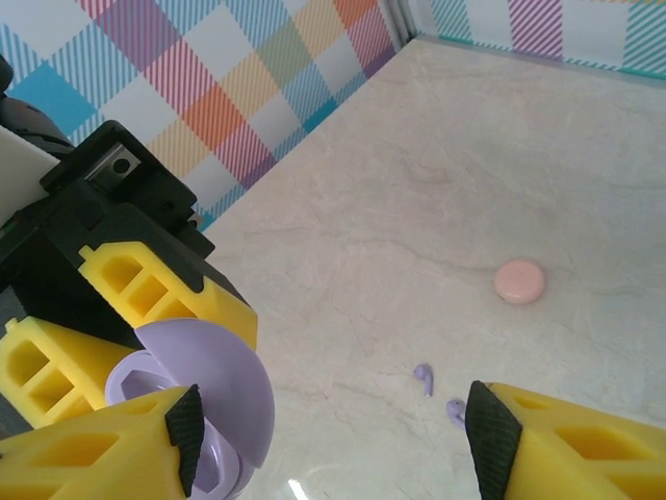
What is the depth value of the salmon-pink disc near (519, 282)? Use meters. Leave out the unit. 0.428
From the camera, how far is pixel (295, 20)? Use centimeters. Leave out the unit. 72.3
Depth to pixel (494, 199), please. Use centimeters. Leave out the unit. 51.7
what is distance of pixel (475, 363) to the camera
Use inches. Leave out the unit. 16.5
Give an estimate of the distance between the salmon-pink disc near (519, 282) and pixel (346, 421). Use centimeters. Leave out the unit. 23.8
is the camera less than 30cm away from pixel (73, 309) Yes.
